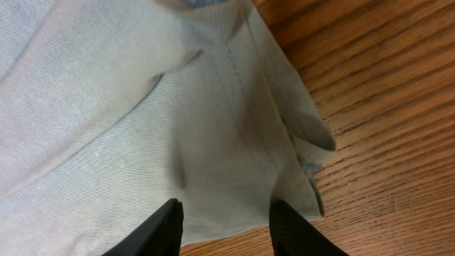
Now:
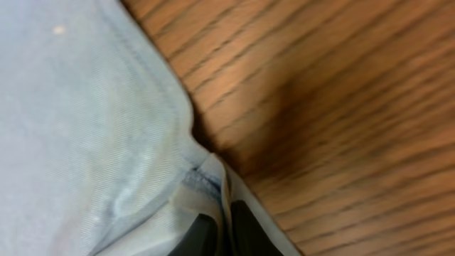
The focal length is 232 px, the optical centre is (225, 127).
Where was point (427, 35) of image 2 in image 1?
out of view
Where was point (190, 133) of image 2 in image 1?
out of view
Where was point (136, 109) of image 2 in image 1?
out of view
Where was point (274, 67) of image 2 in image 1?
out of view
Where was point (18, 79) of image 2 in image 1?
out of view
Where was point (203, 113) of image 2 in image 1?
out of view
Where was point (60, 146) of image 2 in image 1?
out of view
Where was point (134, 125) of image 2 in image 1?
out of view
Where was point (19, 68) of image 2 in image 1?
out of view
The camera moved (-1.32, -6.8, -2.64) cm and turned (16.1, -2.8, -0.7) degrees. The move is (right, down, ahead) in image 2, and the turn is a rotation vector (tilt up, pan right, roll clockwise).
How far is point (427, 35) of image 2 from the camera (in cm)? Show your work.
Same point in image 1: out of view, so can't triangulate
Depth by eye: about 8.8 cm
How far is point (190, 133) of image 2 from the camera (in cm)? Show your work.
Same point in image 1: out of view, so can't triangulate
Depth by eye: about 11.2 cm
